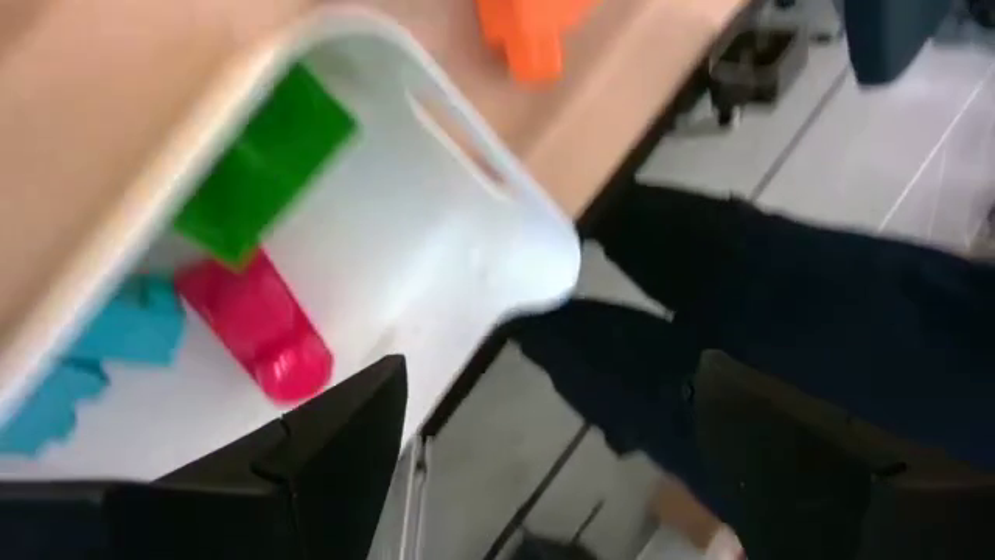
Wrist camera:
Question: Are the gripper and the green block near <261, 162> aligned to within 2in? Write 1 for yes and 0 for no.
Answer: 0

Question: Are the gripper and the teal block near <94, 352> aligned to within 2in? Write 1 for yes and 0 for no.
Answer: 0

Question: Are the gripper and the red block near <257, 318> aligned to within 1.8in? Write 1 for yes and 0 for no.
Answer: 0

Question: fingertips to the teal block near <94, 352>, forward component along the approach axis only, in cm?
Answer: 4.7cm.

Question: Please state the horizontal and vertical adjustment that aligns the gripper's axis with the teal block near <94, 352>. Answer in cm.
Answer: Left: 14.2cm, then down: 2.0cm.

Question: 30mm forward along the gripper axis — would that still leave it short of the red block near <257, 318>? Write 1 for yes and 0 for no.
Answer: 1

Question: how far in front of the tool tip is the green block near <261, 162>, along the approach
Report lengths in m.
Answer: 0.066m.

